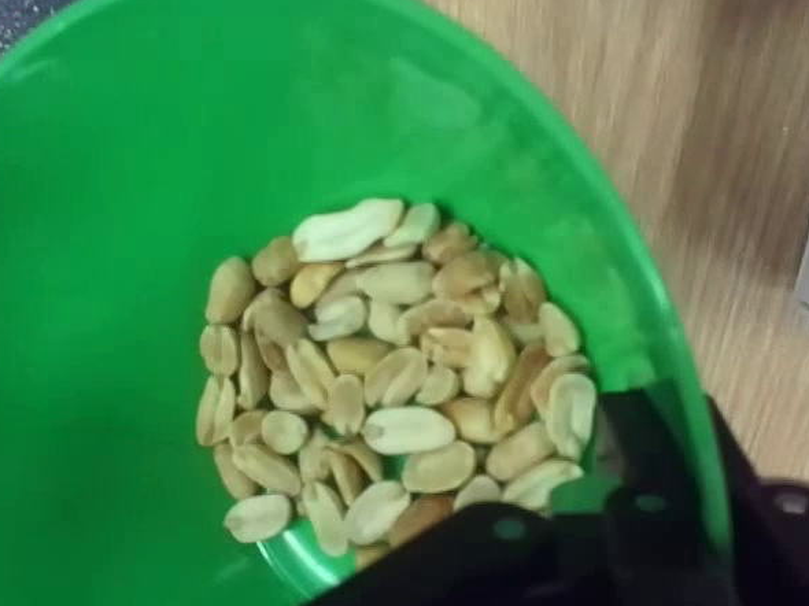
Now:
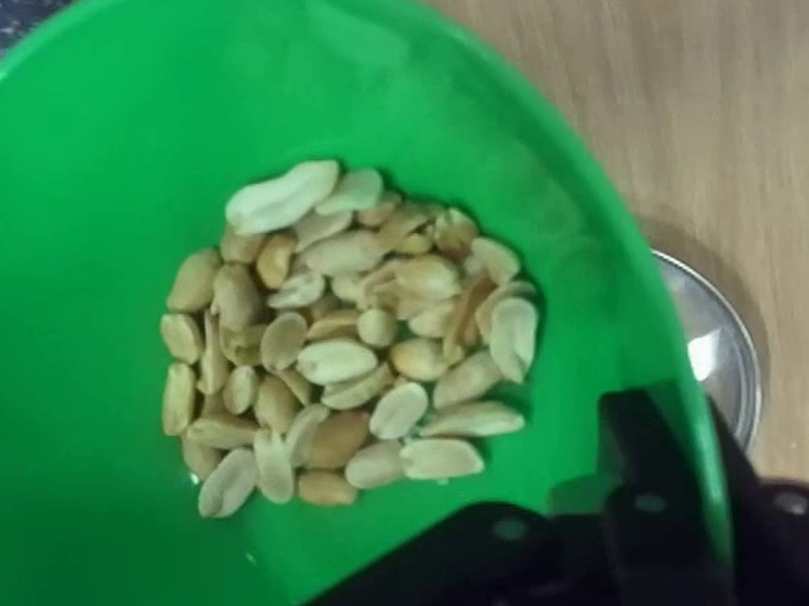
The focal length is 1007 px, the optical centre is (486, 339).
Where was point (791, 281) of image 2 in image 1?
hidden
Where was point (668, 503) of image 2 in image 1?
on the gripper
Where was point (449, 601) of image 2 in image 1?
on the gripper
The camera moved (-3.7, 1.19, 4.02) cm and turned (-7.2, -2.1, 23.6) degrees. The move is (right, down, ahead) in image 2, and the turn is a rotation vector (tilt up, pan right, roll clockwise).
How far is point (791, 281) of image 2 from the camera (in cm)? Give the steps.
In image 1: hidden, so can't triangulate
Estimated depth ≈ 37.4 cm
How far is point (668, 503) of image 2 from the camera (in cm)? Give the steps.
In image 1: it moves with the camera, so can't triangulate
Estimated depth ≈ 12.7 cm
